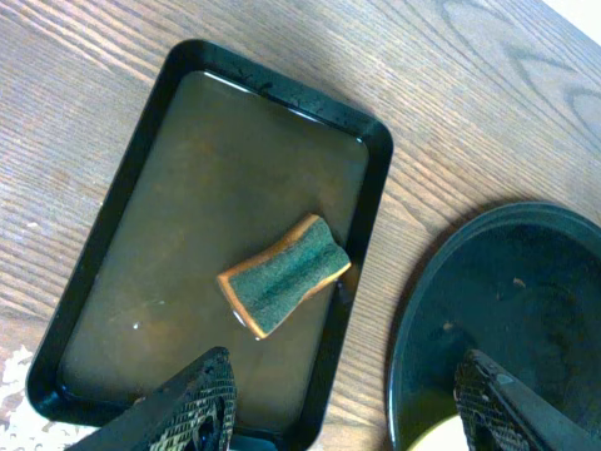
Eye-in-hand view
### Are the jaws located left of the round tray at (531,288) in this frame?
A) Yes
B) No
A

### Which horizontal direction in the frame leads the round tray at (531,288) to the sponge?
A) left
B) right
A

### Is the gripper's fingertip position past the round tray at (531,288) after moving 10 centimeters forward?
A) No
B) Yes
A

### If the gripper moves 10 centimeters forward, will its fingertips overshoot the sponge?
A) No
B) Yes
A

